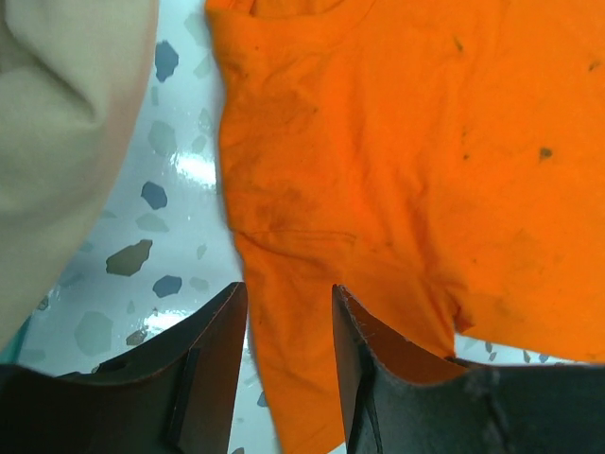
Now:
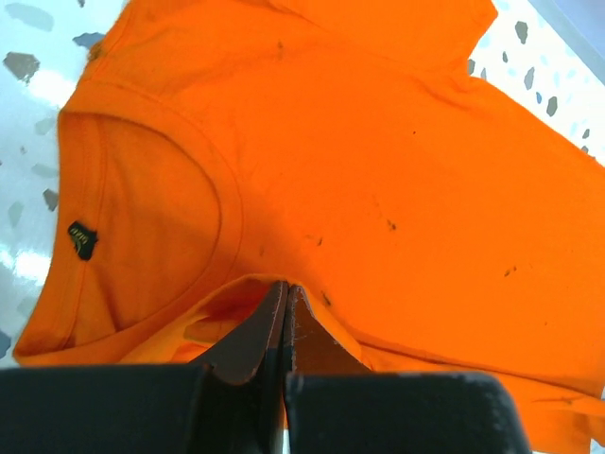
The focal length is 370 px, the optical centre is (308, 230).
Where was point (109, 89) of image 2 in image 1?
out of view
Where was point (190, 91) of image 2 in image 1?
out of view
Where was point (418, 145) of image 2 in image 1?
out of view
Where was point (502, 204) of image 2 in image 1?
[578, 21]
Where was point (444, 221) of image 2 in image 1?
[535, 26]
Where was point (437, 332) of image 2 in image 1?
[536, 142]
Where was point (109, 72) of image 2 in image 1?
out of view
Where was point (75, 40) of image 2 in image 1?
out of view
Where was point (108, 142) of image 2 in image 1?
out of view
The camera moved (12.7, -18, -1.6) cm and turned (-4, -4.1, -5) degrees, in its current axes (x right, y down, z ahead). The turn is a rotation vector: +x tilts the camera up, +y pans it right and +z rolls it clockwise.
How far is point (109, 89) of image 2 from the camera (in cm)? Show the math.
In image 1: out of view, so can't triangulate
Depth ~ 20.5 cm
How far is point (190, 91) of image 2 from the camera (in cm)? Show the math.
In image 1: out of view, so can't triangulate
Depth ~ 22.5 cm
